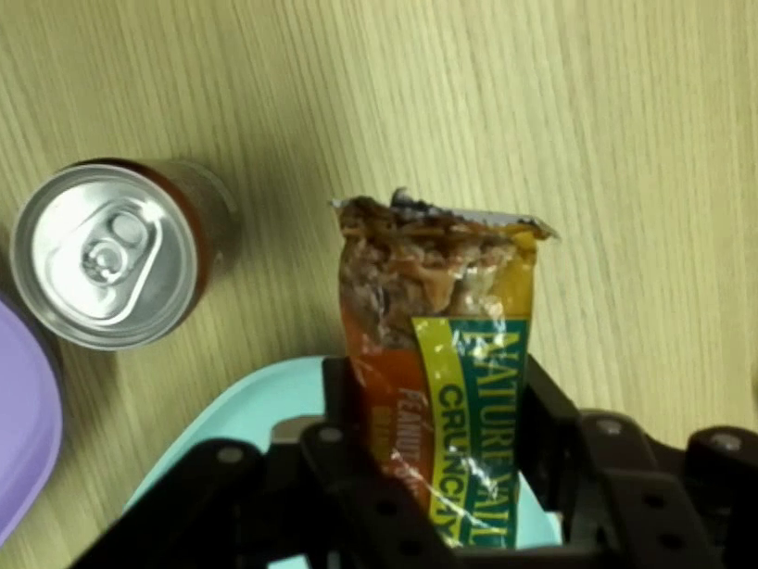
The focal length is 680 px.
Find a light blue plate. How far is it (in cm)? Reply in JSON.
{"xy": [277, 395], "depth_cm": 31.0}
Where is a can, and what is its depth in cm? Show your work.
Location: (125, 233)
Endpoints: (120, 348), (126, 159)
Size in pixels = sqrt((126 - 120)**2 + (348 - 159)**2) = 189 px
True size ~ 5.5 cm
Distance from the camera = focal length * true size / size in pixels = 680 * 5.5 / 189 = 19.8 cm
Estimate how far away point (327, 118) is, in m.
0.28
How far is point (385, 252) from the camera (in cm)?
14.3
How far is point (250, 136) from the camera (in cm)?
28.7
